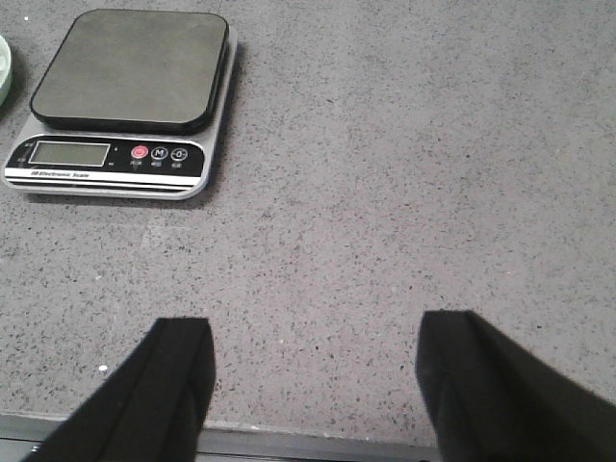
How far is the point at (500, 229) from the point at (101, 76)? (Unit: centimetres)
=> roughly 33.0 cm
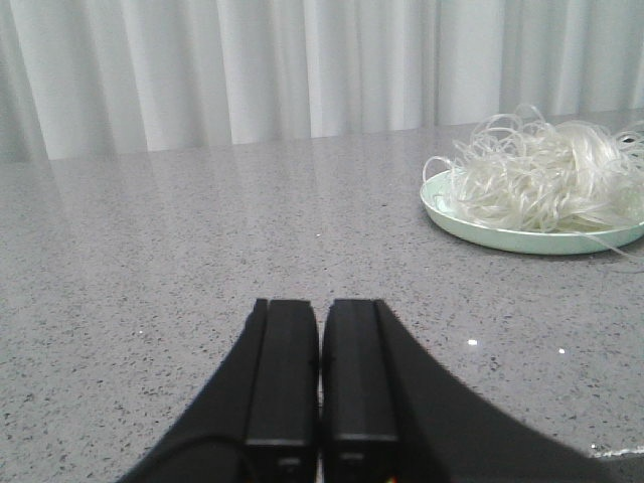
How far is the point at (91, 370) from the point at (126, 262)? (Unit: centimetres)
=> roughly 14.0 cm
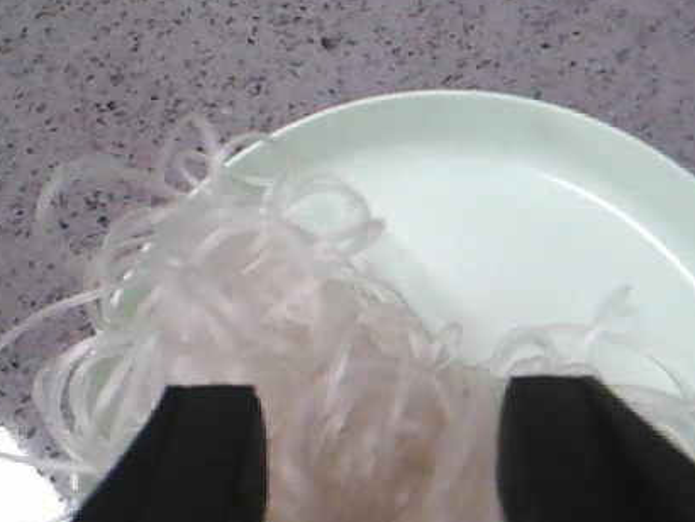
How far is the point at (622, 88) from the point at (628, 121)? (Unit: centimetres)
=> roughly 1.2 cm
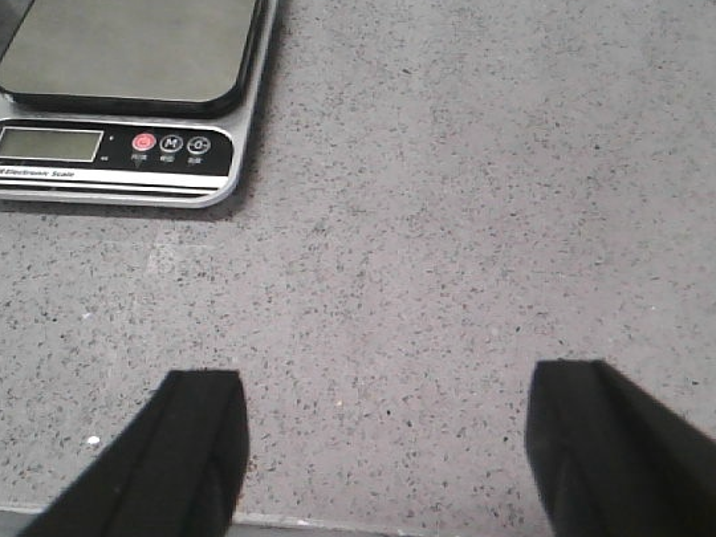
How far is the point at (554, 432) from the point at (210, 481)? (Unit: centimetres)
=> roughly 4.8 cm
